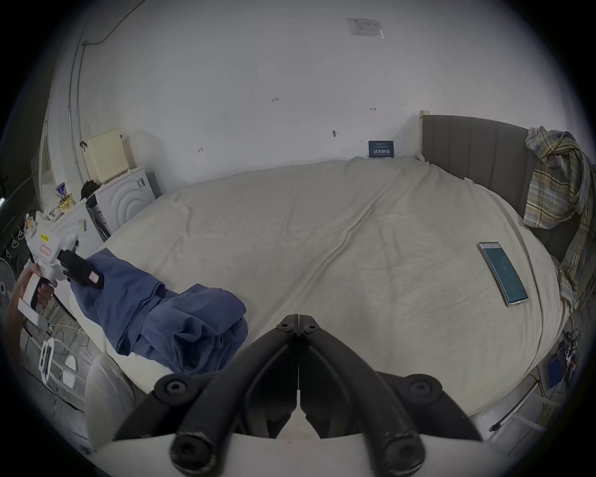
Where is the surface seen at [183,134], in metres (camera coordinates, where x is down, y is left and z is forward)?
(-0.823, 0.899, 1.042)

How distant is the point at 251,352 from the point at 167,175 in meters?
1.777

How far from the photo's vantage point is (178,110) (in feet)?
3.020

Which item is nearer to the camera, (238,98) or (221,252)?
(221,252)

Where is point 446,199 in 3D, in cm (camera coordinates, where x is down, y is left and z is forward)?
(-12.0, -45.1, 40.2)

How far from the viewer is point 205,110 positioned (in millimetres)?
936

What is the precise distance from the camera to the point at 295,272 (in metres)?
0.306

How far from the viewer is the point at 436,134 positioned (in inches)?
25.58

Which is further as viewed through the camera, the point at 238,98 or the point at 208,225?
the point at 238,98

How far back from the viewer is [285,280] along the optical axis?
0.969 ft

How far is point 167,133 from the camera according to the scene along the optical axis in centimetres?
103.1

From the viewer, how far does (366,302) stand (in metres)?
0.233

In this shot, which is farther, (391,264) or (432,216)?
(432,216)

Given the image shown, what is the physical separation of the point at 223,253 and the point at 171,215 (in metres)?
0.530

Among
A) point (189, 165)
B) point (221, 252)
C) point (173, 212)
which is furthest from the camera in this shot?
point (189, 165)

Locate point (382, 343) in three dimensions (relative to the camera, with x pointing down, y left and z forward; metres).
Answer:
(0.131, -0.107, 0.180)

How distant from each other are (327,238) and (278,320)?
0.200 meters

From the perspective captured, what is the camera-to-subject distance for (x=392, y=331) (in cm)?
18.9

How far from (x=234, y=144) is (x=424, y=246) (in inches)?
49.42

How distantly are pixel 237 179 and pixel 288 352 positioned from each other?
1035mm

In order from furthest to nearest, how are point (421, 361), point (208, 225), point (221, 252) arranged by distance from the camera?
1. point (208, 225)
2. point (221, 252)
3. point (421, 361)

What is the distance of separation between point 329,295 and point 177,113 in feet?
5.272

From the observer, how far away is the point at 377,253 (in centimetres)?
30.5
